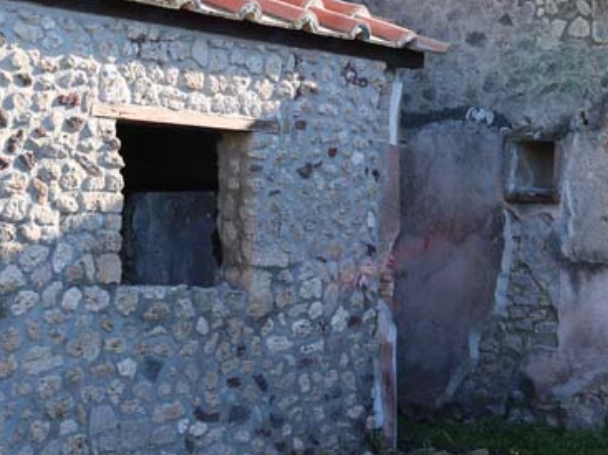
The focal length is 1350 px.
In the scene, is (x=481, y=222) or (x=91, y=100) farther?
(x=481, y=222)

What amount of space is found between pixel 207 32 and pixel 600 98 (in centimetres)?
359

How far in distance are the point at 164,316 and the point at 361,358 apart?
5.05 feet

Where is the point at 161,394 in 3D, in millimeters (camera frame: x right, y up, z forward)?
(-704, -824, 6679)

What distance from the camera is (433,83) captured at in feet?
32.9

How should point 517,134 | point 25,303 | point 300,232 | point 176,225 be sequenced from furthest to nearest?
1. point 176,225
2. point 517,134
3. point 300,232
4. point 25,303

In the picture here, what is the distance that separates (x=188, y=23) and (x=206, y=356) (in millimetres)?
1686

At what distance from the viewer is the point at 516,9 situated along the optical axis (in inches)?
384

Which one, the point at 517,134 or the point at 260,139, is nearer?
the point at 260,139

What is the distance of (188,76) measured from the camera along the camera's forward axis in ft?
22.2

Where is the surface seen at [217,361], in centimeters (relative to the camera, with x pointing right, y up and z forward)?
(-44, -69, 695)

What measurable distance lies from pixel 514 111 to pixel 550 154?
412 mm

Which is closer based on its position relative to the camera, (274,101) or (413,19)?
(274,101)

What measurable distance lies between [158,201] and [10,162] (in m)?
5.29

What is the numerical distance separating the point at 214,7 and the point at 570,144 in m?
3.70

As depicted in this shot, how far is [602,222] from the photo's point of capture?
9.36 m

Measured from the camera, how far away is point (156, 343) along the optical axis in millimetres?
6660

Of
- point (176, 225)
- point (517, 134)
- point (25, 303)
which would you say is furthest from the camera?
point (176, 225)

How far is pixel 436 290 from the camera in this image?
983 centimetres

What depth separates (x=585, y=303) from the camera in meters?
9.41

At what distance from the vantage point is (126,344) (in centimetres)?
653

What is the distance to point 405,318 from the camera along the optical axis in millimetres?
9858

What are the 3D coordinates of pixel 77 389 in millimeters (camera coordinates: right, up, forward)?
(-1063, -759, 6325)
